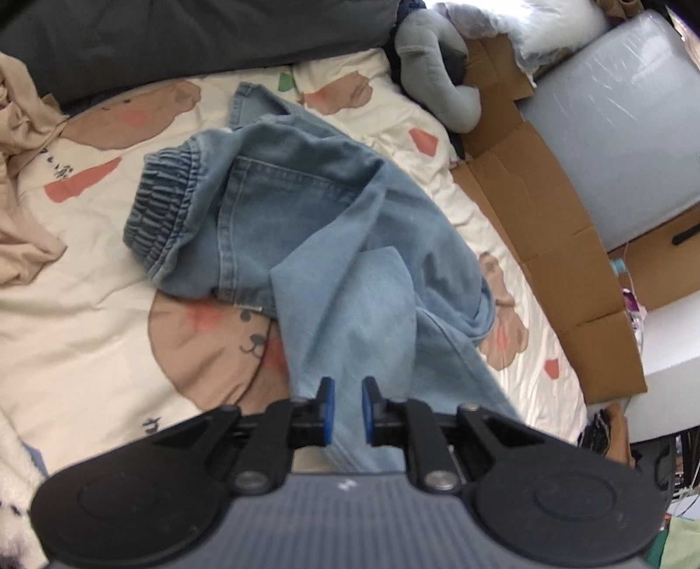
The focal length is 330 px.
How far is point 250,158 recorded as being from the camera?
0.271 meters

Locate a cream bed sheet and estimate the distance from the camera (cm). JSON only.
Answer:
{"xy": [88, 315], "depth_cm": 22.5}

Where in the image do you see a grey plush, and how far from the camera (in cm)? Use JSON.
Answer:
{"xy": [442, 74], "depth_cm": 47.5}

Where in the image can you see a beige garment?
[16,240]

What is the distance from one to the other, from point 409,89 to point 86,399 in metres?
0.692

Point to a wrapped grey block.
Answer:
(613,131)

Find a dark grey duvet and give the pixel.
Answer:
(174,34)

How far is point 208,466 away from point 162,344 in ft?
0.766

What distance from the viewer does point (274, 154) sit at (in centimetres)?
28.5

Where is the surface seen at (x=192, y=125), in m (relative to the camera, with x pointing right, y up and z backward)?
(-0.201, 0.245, -0.342)

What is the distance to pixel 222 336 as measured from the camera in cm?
29.4

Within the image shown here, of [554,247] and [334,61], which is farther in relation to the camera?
[554,247]

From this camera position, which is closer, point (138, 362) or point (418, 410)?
point (418, 410)

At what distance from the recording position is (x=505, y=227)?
0.765 metres

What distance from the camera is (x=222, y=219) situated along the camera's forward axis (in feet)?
0.916

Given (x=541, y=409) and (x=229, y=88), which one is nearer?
(x=229, y=88)

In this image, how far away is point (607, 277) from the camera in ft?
1.942

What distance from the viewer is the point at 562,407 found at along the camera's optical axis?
62.6cm

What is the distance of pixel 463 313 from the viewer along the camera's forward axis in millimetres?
473

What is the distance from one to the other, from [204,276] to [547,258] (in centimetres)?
77.8

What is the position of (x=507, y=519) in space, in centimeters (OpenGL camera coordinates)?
(3.0, -3.9, -4.6)

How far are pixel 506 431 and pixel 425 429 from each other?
2.5 centimetres
